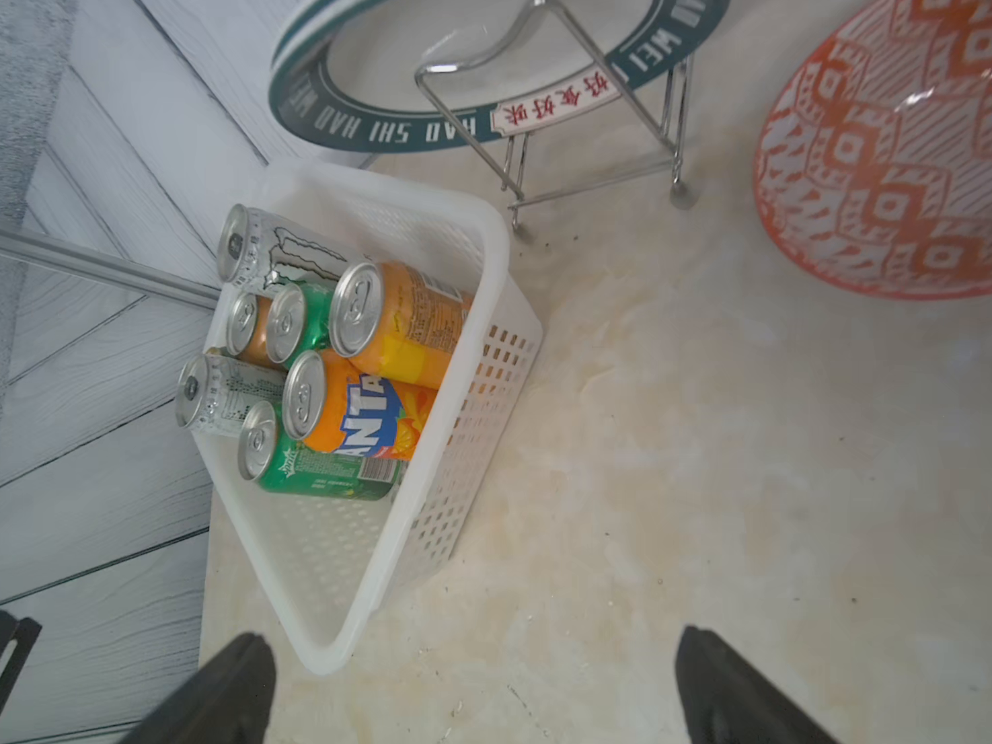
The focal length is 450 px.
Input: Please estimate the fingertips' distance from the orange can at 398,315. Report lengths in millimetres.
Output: 199
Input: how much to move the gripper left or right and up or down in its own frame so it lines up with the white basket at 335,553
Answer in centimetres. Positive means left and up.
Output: [11.3, -18.4]
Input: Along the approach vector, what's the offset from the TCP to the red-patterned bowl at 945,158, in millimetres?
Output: 141
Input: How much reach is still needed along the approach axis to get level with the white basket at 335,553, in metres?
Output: 0.193
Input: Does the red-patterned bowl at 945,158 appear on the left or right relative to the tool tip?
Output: right
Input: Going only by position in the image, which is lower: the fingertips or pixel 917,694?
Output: pixel 917,694
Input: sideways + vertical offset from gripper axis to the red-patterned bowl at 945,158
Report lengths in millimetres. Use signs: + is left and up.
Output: [-190, 80]
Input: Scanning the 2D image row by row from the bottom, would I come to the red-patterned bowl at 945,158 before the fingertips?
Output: no
